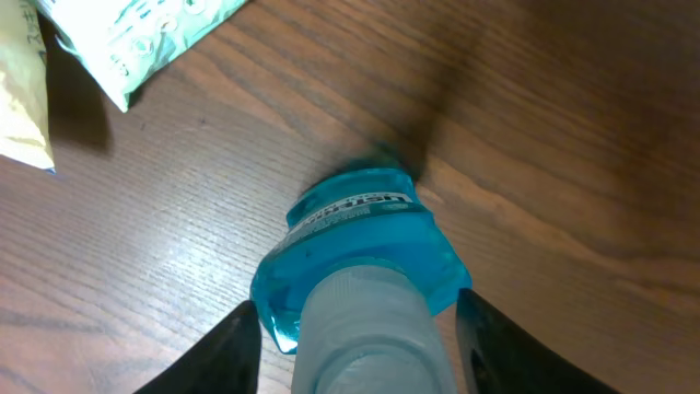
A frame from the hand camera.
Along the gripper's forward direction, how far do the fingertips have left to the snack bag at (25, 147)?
10.5 cm.
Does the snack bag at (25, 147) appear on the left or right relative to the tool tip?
Left.
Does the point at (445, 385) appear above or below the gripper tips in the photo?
Below.
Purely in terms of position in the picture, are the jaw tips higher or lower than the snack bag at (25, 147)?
Lower.
